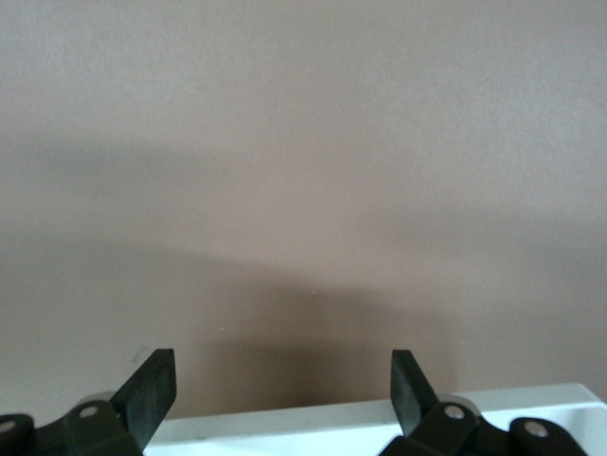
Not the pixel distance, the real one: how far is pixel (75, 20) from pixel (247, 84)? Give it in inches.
Best guess: 4.7 inches.
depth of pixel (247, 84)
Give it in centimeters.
25.0 centimeters, roughly.
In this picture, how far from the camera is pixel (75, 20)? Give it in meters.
Looks like 0.243 meters.
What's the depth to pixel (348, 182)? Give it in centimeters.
26.6 centimeters from the camera.
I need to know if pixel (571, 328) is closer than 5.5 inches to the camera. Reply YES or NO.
NO
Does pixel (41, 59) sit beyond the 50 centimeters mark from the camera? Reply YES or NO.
NO
